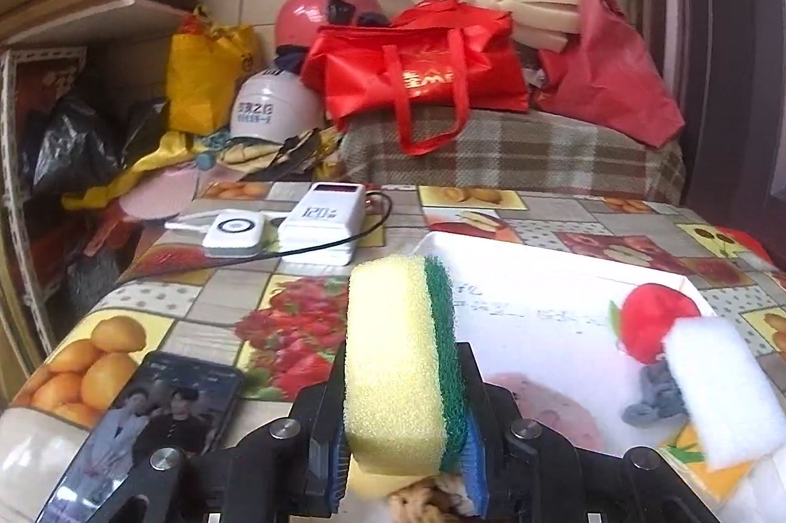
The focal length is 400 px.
With a depth crop keeping only points closer than some threshold, which of the red fabric ball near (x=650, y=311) or the yellow sponge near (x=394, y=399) could be kept while the other is removed?
A: the yellow sponge B: the red fabric ball
A
Counting the red fabric ball and the yellow sponge, how many lie further left in the image than the yellow sponge: one or none?
A: one B: none
B
Would the red fabric ball have to shift right in the image to move horizontally toward the yellow sponge?
A: no B: yes
A
Which side of the white tray near (x=531, y=311) do I nudge, left or right, so it ends up farther from the middle of the image?
A: right B: left
B
First claim: the yellow sponge is not nearer the camera than the red fabric ball. Second claim: the red fabric ball is not nearer the camera than the yellow sponge. Which is accurate, the first claim or the second claim?
A: the first claim B: the second claim
B
